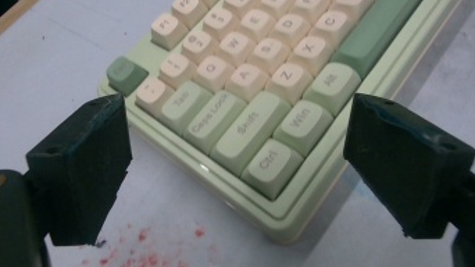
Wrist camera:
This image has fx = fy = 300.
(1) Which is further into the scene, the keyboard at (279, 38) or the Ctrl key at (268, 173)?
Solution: keyboard
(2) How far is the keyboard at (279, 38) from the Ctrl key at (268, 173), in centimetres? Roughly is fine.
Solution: 7
